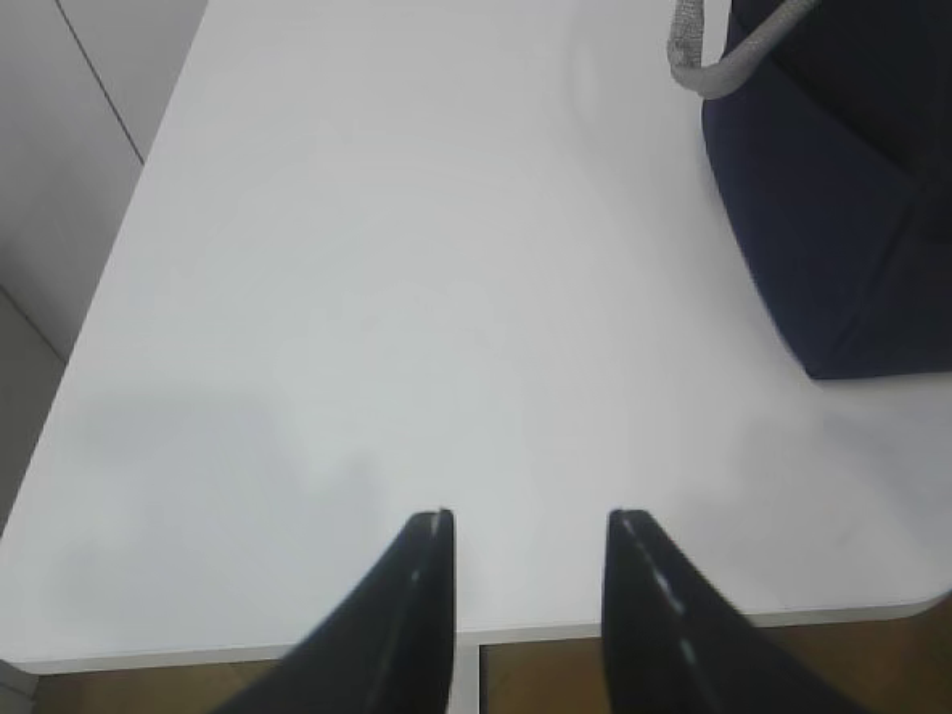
Q: From the gripper's perspective, how far above or below its aim is the grey webbing handle at column 713, row 81? Tell me briefly.
A: Jog 61 millimeters up.
Q: How much do the fingers need to go left or right to get in line with the grey webbing handle at column 713, row 81? Tell me briefly.
A: 85 millimeters to the right.
Q: Teleop check — nudging the hand 200 millimeters forward, would it still be short of the grey webbing handle at column 713, row 81? Write 1 for yes and 0 for no.
A: 1
